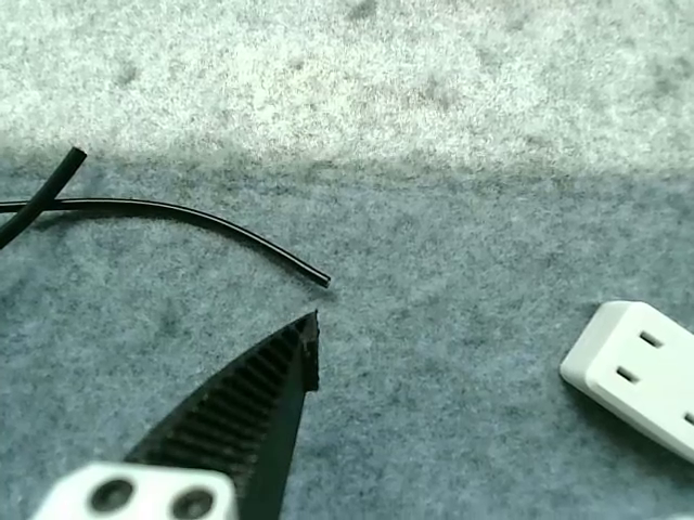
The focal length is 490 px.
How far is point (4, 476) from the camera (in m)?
0.157
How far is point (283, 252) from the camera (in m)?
0.155
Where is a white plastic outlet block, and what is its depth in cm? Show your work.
Location: (631, 367)
Opposite edges: (623, 419), (683, 329)
Size in pixels = sqrt((683 - 623)**2 + (419 - 329)**2) = 108 px
True size ~ 3.0 cm
Distance = focal length * true size / size in pixels = 490 * 3.0 / 108 = 13.6 cm
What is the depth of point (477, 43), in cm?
16.7
